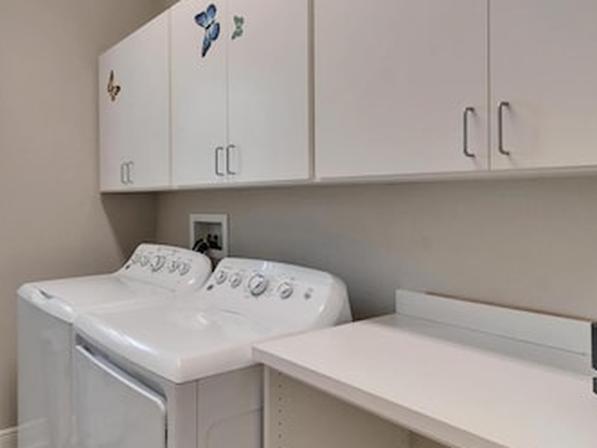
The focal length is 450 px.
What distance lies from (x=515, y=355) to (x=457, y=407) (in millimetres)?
418

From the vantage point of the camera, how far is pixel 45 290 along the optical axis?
5.66 feet

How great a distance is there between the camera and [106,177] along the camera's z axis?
2.39 m

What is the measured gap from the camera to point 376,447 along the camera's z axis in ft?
4.68

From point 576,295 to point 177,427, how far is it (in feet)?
3.38

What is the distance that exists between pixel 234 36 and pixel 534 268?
1177mm

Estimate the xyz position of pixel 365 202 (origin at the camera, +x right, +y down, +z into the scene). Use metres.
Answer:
(0.21, -0.08, 1.72)

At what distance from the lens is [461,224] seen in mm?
1507

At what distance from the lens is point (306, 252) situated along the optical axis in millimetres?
1899

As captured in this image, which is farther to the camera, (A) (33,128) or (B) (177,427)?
(A) (33,128)

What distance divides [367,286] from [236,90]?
0.84m

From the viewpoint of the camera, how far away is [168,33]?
1.92 m

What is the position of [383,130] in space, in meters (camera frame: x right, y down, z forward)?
(0.20, -0.24, 1.25)

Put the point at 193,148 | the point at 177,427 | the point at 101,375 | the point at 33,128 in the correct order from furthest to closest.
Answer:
the point at 33,128 > the point at 193,148 > the point at 101,375 > the point at 177,427

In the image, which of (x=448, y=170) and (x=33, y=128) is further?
(x=33, y=128)

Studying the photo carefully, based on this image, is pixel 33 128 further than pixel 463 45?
Yes

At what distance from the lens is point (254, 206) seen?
2.10 metres

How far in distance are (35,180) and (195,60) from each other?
3.87 feet

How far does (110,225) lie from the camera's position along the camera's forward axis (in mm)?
2548

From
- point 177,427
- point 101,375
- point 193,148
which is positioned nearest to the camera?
point 177,427

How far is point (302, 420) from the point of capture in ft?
3.96

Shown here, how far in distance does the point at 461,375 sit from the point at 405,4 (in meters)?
0.87

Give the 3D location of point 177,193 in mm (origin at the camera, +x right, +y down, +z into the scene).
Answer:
(-735, -181, 2592)
